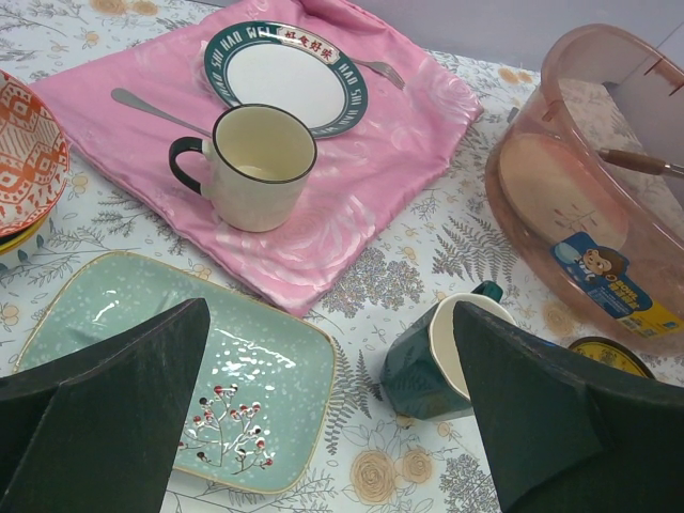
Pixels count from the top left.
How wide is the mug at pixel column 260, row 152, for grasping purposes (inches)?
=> 3.7
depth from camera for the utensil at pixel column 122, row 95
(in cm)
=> 43.5
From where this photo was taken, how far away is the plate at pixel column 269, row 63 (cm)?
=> 52.2
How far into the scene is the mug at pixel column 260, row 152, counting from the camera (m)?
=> 0.397
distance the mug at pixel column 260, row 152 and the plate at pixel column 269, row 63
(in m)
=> 0.191
